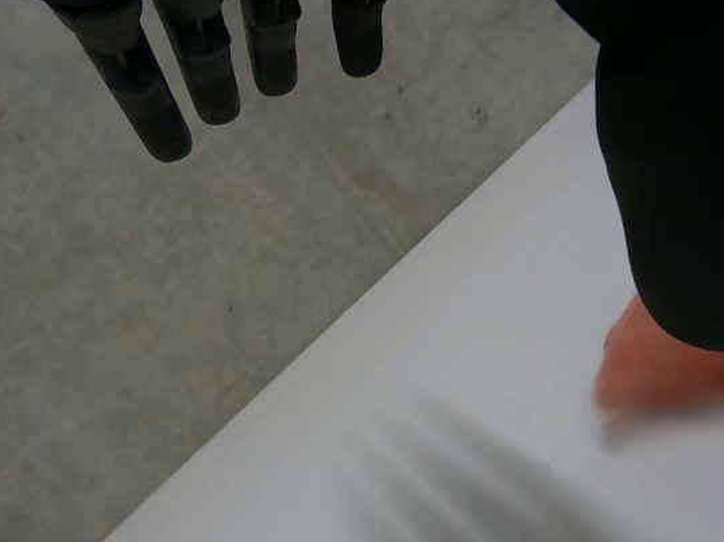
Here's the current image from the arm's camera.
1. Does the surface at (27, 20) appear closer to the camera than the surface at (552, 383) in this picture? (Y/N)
N
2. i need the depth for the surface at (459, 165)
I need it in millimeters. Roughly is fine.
Approx. 722 millimeters
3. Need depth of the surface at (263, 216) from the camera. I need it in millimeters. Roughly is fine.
Approx. 637 millimeters
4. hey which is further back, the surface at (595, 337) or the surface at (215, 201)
The surface at (215, 201)
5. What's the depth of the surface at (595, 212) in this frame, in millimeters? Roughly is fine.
Approx. 442 millimeters
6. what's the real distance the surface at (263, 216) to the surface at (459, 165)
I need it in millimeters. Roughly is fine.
Approx. 276 millimeters
